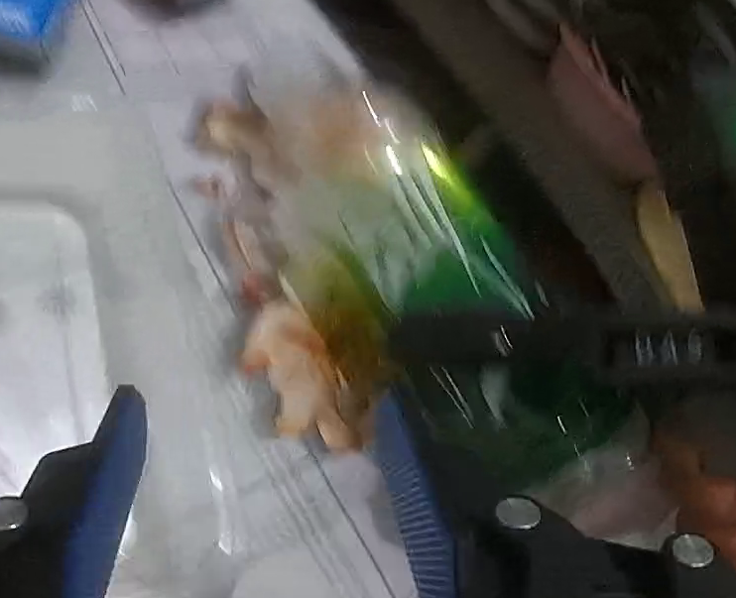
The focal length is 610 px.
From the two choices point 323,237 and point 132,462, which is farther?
point 323,237

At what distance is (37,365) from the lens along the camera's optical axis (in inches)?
6.97

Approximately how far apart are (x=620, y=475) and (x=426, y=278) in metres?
0.102

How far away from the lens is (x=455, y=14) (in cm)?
80.9

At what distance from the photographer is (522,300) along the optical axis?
0.222 meters

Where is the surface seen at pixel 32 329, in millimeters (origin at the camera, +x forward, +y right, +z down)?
(182, -111, 12)

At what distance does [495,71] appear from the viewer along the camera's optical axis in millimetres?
770

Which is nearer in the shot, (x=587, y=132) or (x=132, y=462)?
(x=132, y=462)

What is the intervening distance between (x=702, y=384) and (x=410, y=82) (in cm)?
119.6

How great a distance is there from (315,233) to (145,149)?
0.085 meters

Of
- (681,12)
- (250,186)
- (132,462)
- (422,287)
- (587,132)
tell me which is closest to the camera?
(132,462)

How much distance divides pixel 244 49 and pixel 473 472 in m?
0.295

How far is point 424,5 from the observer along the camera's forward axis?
32.29 inches

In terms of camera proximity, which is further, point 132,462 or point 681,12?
point 681,12

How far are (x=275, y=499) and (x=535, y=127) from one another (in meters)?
0.670

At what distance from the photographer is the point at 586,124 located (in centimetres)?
74.4

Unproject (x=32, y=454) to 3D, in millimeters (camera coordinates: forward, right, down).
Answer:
(162, -101, 50)

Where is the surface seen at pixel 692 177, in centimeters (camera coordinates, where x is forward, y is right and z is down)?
(19.1, 11.6, -4.0)

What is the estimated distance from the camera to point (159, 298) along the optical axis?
0.215 meters

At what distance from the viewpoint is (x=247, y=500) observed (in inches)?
7.67

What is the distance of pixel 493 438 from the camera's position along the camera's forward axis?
7.93 inches

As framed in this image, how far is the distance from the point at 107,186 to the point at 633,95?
0.726 meters

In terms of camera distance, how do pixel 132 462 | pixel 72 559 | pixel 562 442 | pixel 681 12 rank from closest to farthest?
pixel 72 559
pixel 132 462
pixel 562 442
pixel 681 12
